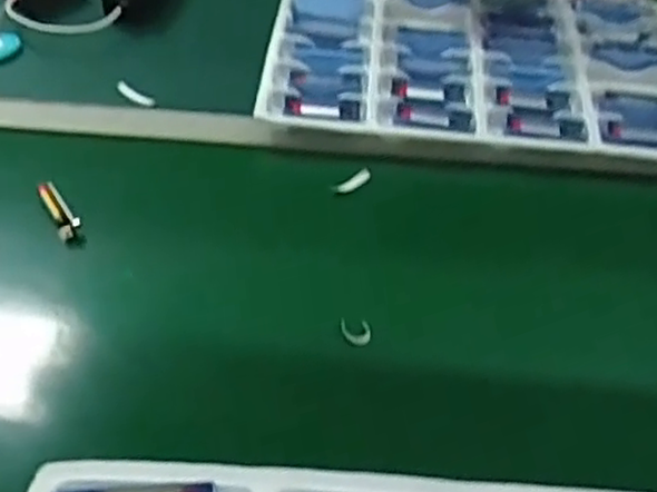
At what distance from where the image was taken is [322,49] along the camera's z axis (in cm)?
92.6

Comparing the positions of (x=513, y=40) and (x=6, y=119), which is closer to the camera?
(x=6, y=119)

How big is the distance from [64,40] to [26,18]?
0.07 meters

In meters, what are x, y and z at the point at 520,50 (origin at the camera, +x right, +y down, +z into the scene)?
(0.218, -0.222, 0.942)

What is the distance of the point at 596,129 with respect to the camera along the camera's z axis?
829 millimetres

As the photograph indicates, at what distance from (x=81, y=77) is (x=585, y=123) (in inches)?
20.94

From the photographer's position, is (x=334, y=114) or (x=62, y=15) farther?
(x=62, y=15)

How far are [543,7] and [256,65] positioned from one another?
0.38 meters

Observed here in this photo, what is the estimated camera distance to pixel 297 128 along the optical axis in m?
0.83

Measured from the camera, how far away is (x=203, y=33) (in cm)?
93.2

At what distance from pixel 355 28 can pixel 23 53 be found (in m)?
0.38

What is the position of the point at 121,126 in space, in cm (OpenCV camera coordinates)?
(-21.7, -12.6, 86.3)

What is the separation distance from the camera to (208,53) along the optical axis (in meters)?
0.90

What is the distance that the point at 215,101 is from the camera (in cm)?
84.8

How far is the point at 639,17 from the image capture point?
1.01m

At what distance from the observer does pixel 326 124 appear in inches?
32.73

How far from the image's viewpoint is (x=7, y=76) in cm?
89.5

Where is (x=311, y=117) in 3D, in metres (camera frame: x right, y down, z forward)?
(-0.018, -0.130, 0.835)

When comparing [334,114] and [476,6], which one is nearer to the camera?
[334,114]

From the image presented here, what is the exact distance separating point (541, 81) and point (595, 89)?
0.196ft

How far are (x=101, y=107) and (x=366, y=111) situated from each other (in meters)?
0.28
